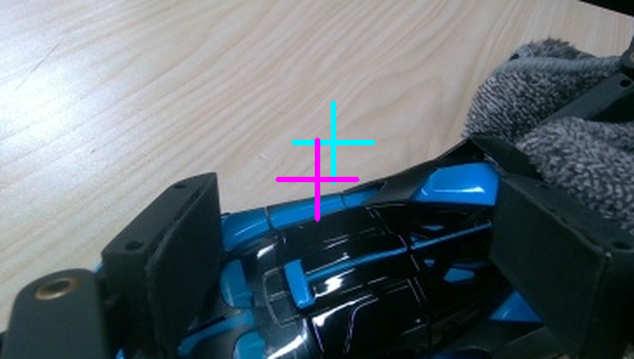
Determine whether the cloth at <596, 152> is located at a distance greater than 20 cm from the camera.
No.
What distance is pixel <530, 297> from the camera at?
7.5 cm.
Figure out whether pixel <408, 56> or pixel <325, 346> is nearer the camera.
Pixel <325, 346>.
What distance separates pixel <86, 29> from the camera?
21.2 cm.
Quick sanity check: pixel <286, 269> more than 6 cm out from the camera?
Yes.
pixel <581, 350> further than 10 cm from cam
No.
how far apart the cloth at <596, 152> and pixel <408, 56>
13.8 cm.
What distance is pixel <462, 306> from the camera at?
9.1 cm.
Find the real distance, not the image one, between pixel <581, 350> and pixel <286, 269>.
5.9 cm.
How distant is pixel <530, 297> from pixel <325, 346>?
4.3 cm.
